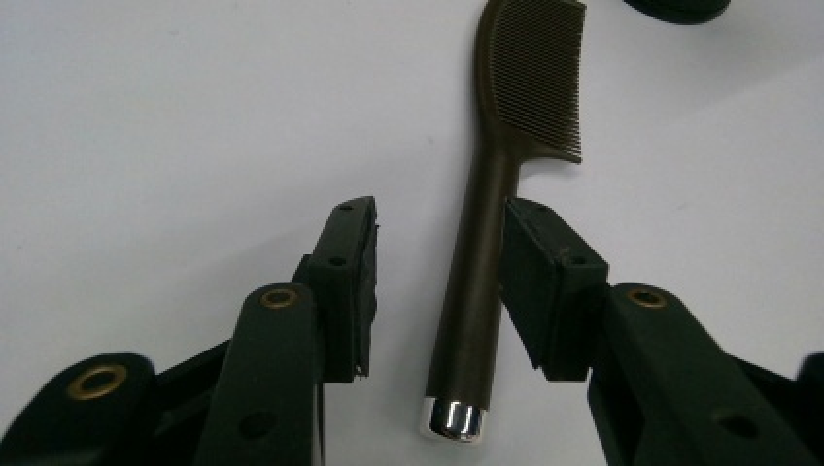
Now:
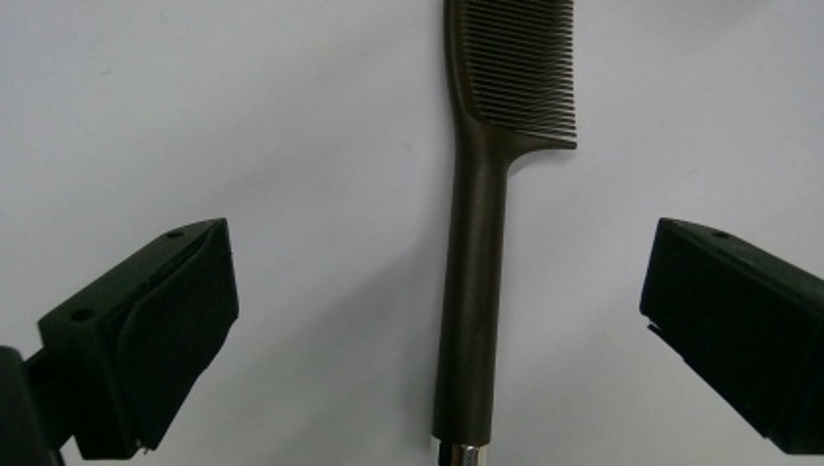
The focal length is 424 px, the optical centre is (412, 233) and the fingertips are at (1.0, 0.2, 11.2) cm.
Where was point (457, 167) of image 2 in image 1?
[476, 160]
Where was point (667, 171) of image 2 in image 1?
[660, 202]
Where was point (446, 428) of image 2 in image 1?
[441, 386]
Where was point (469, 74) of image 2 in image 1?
[491, 80]
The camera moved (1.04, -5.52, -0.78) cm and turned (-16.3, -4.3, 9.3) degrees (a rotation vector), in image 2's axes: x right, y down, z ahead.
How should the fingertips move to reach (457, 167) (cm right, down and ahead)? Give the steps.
Same point in image 1: (476, 160)
Lens distortion: small
Corrected for the turn = (476, 160) rotated by (16.3, 4.3, -9.3) degrees = (493, 10)
Shift in y = 10 - 167 = -157 px
Pixels from centre = 10 - 233 = -223 px
Depth = (focal length * move down - pixels from centre * move ahead) / shift = (424 * (-5.52) - (-223) * (-0.78)) / (-157) = (-2340.48 - 173.94) / (-157) = -2514.42 / (-157) = 16.0 cm
Right of the camera = (x - centre x) * depth / focal length = (457 - 412) * 16.0 / 424 = 1.7 cm
Down from the camera = (y - centre y) * depth / focal length = (167 - 233) * 16.0 / 424 = -2.5 cm
From the fingertips = (right, down, depth) - fingertips = (1.7, -2.5, 16.0) - (1.0, 0.2, 11.2) = (0.7, -2.7, 4.8) cm
Between the fingers? no
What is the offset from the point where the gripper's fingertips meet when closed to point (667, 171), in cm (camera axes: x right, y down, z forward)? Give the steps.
Same point in image 1: (660, 202)
Lens distortion: small
Corrected for the turn = (660, 202) rotated by (16.3, 4.3, -9.3) degrees = (708, 20)
Shift in y = 20 - 171 = -151 px
Pixels from centre = 20 - 233 = -213 px
Depth = (focal length * move down - pixels from centre * move ahead) / shift = (424 * (-5.52) - (-213) * (-0.78)) / (-151) = (-2340.48 - 166.14) / (-151) = -2506.62 / (-151) = 16.6 cm
Right of the camera = (x - centre x) * depth / focal length = (667 - 412) * 16.6 / 424 = 10.0 cm
Down from the camera = (y - centre y) * depth / focal length = (171 - 233) * 16.6 / 424 = -2.4 cm
From the fingertips = (right, down, depth) - fingertips = (10.0, -2.4, 16.6) - (1.0, 0.2, 11.2) = (9.0, -2.6, 5.4) cm
Between the fingers? no
